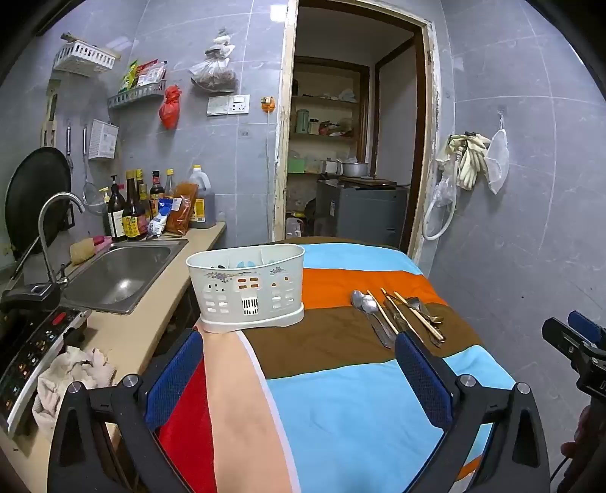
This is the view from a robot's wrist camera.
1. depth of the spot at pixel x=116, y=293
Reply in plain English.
The depth of the spot at pixel x=116, y=293 is 64.6cm.
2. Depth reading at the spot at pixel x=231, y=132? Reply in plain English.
Along the camera's viewing axis, the spot at pixel x=231, y=132 is 80.3cm out.
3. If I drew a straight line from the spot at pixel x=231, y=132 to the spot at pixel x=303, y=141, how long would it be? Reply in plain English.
The distance from the spot at pixel x=231, y=132 to the spot at pixel x=303, y=141 is 145.1cm.
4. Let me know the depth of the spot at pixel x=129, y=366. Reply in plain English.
The spot at pixel x=129, y=366 lies at roughly 26.2cm from the camera.
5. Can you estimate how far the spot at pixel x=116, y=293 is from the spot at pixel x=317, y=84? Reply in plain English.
In the real scene, the spot at pixel x=317, y=84 and the spot at pixel x=116, y=293 are separated by 234.7cm, point to point.
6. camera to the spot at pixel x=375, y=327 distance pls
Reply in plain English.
From where the picture was taken, the spot at pixel x=375, y=327 is about 39.2cm away.
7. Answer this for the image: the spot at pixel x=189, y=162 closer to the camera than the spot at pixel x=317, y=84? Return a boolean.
True
